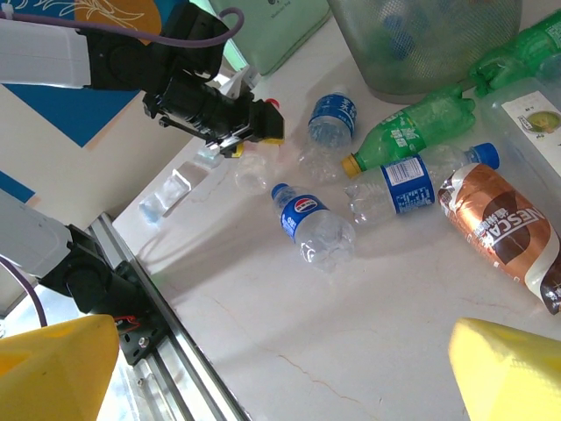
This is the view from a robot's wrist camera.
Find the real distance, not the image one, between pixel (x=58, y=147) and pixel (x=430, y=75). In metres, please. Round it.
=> Just about 0.66 m.
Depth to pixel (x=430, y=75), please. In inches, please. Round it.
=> 17 in from the camera.
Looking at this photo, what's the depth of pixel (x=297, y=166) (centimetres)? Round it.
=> The camera is 53 cm from pixel (x=297, y=166).
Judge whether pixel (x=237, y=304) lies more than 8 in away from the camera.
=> yes
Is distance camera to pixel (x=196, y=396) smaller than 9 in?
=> no
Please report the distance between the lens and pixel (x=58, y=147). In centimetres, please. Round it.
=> Roughly 66 cm.
